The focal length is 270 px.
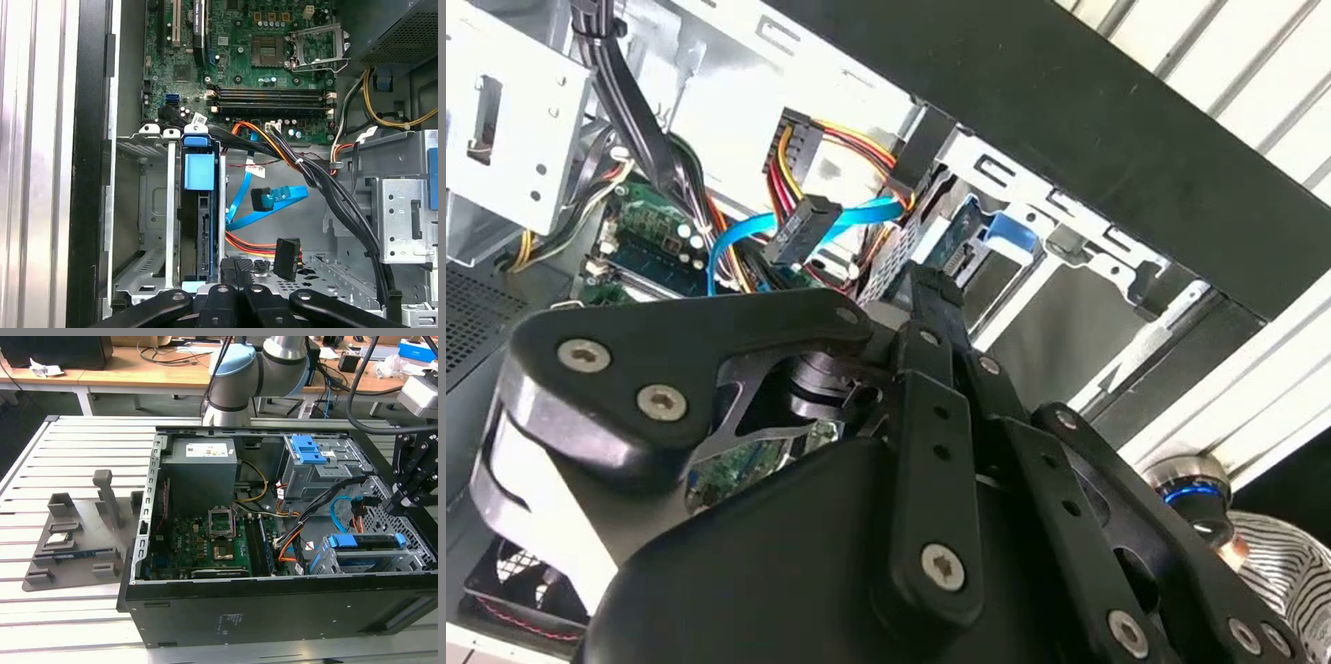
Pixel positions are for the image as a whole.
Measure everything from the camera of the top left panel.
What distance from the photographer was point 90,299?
0.17 m

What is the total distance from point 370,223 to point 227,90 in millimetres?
246

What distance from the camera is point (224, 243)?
0.21 m

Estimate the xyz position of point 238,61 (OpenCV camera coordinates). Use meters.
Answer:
(0.027, -0.136, 0.347)

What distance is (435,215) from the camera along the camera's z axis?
0.20 m

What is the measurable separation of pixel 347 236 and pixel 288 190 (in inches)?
5.43

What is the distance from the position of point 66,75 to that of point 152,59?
0.12 meters

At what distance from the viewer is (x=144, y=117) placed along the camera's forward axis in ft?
1.08

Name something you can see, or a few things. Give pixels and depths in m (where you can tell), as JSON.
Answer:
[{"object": "disk", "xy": [200, 218], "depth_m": 0.201}, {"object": "blue data cable", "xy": [273, 198]}, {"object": "cage", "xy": [147, 206], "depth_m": 0.347}]

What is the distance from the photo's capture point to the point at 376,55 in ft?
0.99

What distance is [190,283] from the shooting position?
0.622 feet

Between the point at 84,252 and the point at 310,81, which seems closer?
the point at 84,252

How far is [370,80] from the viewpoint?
360mm

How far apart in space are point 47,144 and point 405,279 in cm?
41.8

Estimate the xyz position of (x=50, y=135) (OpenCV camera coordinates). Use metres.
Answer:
(-0.222, -0.042, 0.357)

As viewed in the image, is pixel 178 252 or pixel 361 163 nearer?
pixel 178 252

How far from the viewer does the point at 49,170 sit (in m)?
0.35

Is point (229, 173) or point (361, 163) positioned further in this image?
point (229, 173)
